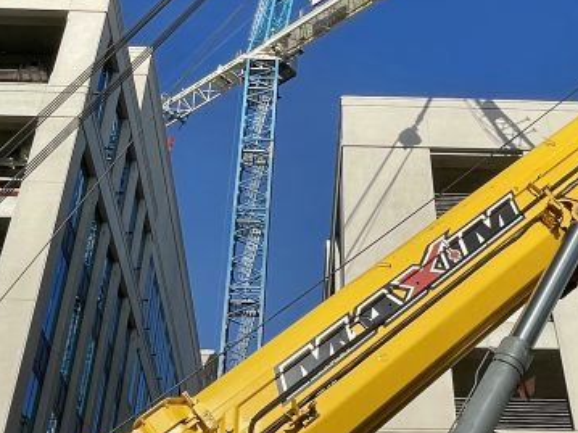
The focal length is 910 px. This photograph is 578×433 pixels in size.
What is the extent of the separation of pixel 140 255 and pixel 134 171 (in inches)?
169

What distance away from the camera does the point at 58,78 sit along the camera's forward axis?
96.6 feet

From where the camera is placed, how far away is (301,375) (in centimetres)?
1133

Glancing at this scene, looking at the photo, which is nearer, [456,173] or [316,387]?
[316,387]

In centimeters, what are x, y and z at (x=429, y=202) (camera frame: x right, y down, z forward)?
(400, -43, 2588)

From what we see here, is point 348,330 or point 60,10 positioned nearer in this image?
point 348,330

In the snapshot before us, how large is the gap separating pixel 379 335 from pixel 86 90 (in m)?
20.0

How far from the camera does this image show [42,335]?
2684 cm

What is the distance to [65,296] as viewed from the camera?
28767 millimetres

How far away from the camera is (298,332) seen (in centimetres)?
1182

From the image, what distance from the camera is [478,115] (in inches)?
1144

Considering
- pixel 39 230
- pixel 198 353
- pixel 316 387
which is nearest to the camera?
pixel 316 387

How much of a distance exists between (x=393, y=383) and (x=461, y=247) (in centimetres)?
237

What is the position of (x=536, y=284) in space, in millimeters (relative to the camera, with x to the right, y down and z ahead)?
(3407, 915, 12492)

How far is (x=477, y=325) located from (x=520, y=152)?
16.6 m

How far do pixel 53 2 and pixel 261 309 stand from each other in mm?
26915

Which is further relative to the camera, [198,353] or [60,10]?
[198,353]

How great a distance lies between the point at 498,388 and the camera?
1060 centimetres

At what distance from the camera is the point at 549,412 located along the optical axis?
24.0 metres

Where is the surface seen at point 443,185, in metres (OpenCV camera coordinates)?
(5.01, -1.01, 29.30)

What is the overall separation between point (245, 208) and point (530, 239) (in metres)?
44.7

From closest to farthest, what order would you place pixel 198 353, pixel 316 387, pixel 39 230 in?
pixel 316 387 < pixel 39 230 < pixel 198 353

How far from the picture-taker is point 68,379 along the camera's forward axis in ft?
98.4
